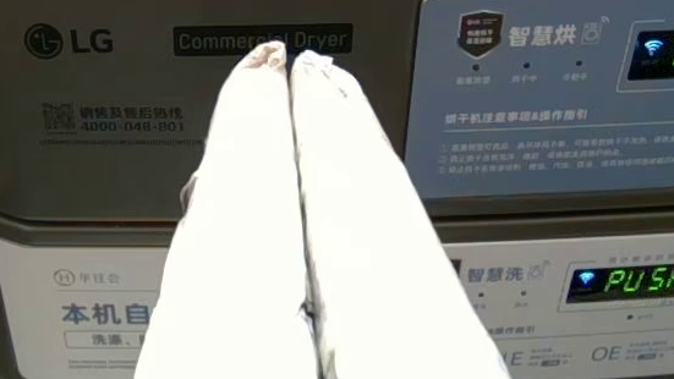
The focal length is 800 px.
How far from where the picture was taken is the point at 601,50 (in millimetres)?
368

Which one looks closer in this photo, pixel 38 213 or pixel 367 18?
pixel 367 18

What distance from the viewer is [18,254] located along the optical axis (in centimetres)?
40.1

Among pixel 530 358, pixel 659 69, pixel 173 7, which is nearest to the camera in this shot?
pixel 173 7

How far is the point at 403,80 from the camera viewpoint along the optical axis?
1.190 ft

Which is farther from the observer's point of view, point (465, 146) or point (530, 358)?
point (530, 358)

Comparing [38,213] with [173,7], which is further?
[38,213]

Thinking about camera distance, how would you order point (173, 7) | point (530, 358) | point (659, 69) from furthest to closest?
point (530, 358)
point (659, 69)
point (173, 7)

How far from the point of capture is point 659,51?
37.4cm

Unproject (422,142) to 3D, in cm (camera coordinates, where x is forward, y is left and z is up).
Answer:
(38.2, -3.8, 2.3)

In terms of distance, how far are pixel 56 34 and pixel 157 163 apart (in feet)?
0.255

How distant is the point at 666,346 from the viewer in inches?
19.18

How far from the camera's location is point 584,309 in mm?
460

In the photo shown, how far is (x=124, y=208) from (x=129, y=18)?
0.332ft

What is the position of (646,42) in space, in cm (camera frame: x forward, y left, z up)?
(36.9, -13.3, 6.5)

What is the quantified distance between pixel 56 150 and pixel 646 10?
10.57 inches

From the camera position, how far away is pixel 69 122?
0.354 m

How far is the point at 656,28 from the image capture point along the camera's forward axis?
1.203 ft

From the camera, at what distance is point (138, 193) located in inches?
15.01

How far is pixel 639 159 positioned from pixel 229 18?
0.209m

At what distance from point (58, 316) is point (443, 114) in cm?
22.9

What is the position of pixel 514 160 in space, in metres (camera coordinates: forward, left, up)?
(0.395, -0.082, 0.015)
